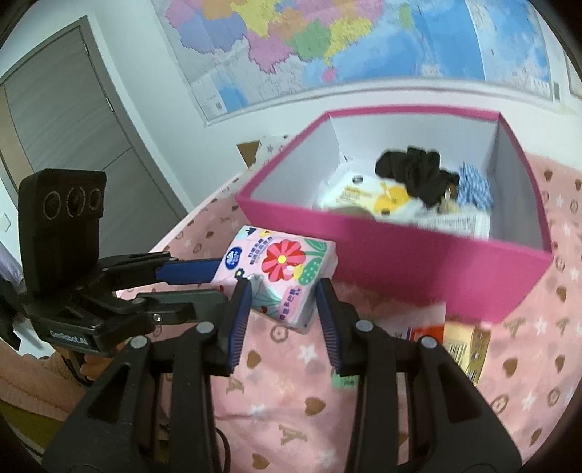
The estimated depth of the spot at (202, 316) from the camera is 107 mm.
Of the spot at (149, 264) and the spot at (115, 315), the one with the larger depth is the spot at (149, 264).
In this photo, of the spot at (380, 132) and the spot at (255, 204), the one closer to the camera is the spot at (255, 204).
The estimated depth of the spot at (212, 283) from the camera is 147 mm.
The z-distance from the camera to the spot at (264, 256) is 138 mm.
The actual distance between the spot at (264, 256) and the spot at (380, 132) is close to 299 mm.
